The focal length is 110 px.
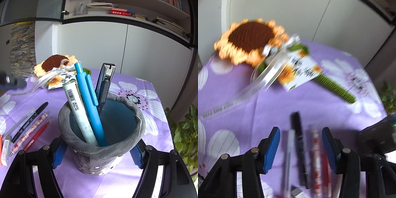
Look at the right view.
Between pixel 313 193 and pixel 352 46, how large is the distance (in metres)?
0.81

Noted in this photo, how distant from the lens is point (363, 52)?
2.159 feet

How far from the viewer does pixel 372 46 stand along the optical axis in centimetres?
60.1

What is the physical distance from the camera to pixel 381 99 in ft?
1.46

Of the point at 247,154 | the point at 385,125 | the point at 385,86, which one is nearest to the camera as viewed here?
the point at 247,154

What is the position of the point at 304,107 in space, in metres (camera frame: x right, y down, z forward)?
(0.015, 0.017, 0.213)

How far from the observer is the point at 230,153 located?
12.9 centimetres

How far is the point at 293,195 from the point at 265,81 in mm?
188

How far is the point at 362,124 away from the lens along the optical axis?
0.23 meters

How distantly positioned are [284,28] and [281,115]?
0.53 m

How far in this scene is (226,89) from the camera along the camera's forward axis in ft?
0.62

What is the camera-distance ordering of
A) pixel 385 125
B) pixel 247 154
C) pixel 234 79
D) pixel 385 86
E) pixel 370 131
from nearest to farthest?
pixel 247 154 < pixel 385 125 < pixel 370 131 < pixel 234 79 < pixel 385 86

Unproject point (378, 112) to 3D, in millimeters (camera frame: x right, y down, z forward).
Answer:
(261, 43, 270)

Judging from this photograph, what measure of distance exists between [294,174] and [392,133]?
0.548 ft

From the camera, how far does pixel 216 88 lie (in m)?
0.18

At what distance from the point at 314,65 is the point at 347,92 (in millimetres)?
104

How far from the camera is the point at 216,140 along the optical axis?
13.1 centimetres

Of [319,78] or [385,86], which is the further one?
[385,86]

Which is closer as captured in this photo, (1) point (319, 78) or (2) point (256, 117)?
(2) point (256, 117)

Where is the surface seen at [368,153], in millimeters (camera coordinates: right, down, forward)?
(134, 102, 150)

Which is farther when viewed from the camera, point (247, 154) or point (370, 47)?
point (370, 47)

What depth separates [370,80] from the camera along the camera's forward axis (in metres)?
0.77
